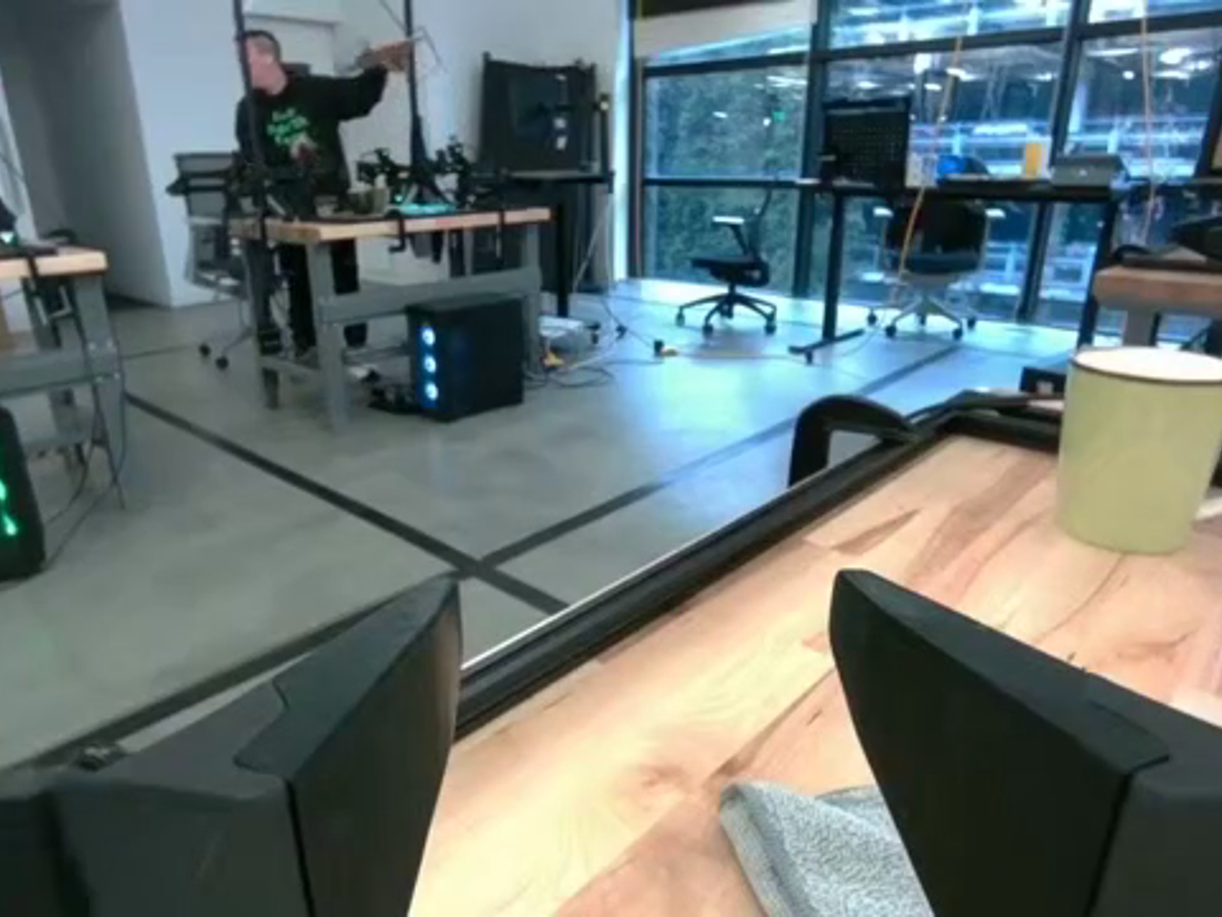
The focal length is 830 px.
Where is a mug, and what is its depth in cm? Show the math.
Pixel: (1154, 398)
Endpoints: (1171, 552), (1196, 355)
Size in pixels = sqrt((1196 - 1171)^2 + (552 - 355)^2) = 199 px
Physical size ≈ 12.8 cm
Depth = focal length * physical size / size in pixels = 830 * 12.8 / 199 = 53.4 cm
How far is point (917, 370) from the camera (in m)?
4.132
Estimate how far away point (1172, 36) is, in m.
3.881
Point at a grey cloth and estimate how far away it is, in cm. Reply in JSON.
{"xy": [821, 852], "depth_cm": 28.1}
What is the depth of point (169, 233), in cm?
541.4
